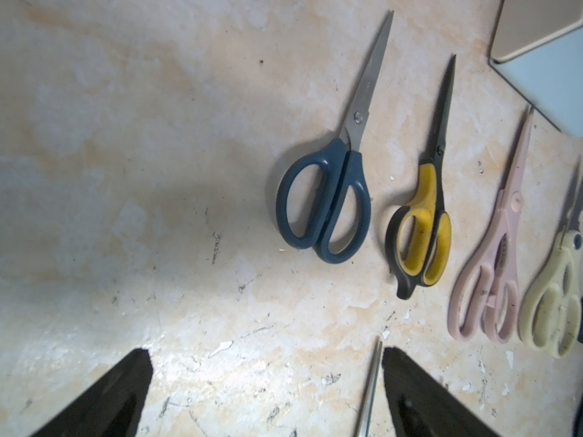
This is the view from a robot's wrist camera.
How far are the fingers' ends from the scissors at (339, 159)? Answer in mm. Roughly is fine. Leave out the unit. 110
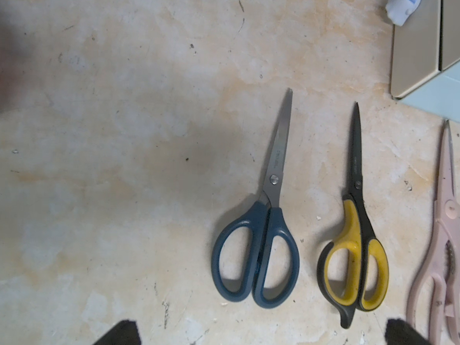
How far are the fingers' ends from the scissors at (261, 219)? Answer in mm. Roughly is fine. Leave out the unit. 105
